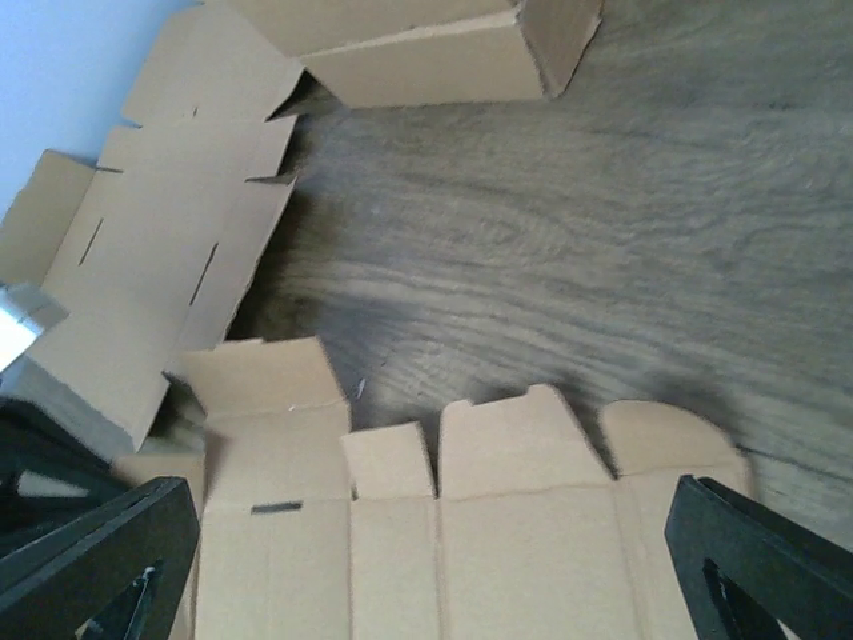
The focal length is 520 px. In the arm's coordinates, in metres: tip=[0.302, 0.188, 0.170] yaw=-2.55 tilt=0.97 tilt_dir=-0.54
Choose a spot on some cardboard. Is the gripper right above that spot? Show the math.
Cardboard: at (516, 54)
Spot straight below the gripper: (630, 527)
Gap right in the image ≈ -0.014 m
Gap up in the image ≈ 0.239 m
Image right, in the arm's axes = (cos(yaw), sin(yaw)) = (cos(-2.55), sin(-2.55)) = (-0.830, -0.558)
Image up, in the arm's axes = (-sin(yaw), cos(yaw)) = (0.558, -0.830)
Move = gap right · image right + gap up · image up = -0.014 · (-0.830, -0.558) + 0.239 · (0.558, -0.830) = (0.145, -0.191) m
Goal = tip + move = (0.302, 0.188) + (0.145, -0.191) = (0.447, -0.003) m
Distance to move = √(0.145² + (-0.191)²) = 0.240 m
Lined up (within 0.02 m)? 0.240 ≥ 0.02, so no
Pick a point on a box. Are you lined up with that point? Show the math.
Box: at (537, 546)
Spot straight below the gripper: (630, 527)
Gap right in the image ≈ -0.042 m
Gap up in the image ≈ -0.008 m
Image right, in the arm's axes = (cos(yaw), sin(yaw)) = (cos(-2.55), sin(-2.55)) = (-0.830, -0.558)
Image up, in the arm's axes = (-sin(yaw), cos(yaw)) = (0.558, -0.830)
Move = gap right · image right + gap up · image up = -0.042 · (-0.830, -0.558) + (-0.008) · (0.558, -0.830) = (0.030, 0.030) m
Goal = tip + move = (0.302, 0.188) + (0.030, 0.030) = (0.332, 0.218) m
Distance to move = √(0.030² + 0.030²) = 0.042 m
Lined up (within 0.02 m)? 0.042 ≥ 0.02, so no
